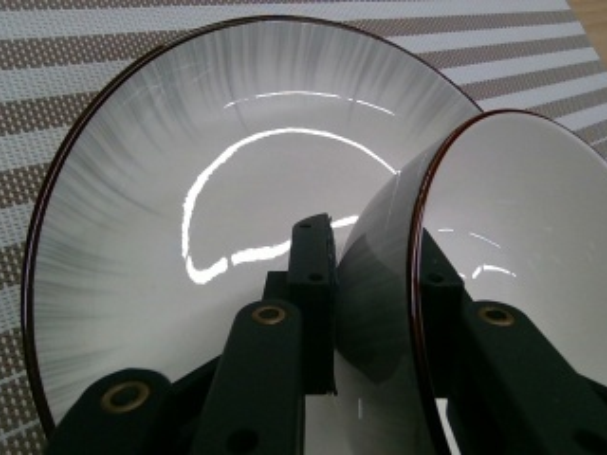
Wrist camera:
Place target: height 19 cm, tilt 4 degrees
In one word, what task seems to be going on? Stacking
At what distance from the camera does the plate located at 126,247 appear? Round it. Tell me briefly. Somewhere near 12 cm.
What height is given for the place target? 19 cm
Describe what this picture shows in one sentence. A dark gripper holds a white bowl with a brown rim over a matching plate on a striped mat.
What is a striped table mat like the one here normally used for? It is used to protect a table during meals.
